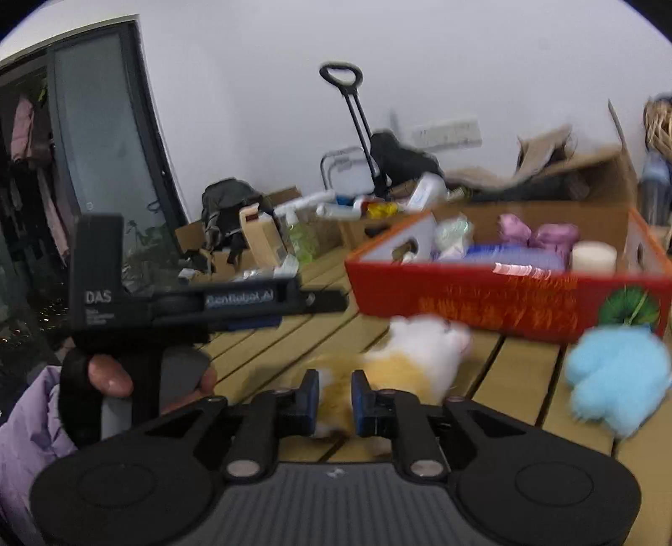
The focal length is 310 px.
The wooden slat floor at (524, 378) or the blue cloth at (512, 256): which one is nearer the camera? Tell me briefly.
The wooden slat floor, by the look of it.
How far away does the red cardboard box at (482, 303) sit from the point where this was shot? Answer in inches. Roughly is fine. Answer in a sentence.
It's about 10 inches away.
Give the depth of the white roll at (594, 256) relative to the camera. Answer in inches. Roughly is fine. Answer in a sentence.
Its depth is about 10 inches.
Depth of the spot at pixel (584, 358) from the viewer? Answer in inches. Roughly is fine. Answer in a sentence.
The depth is 6 inches.
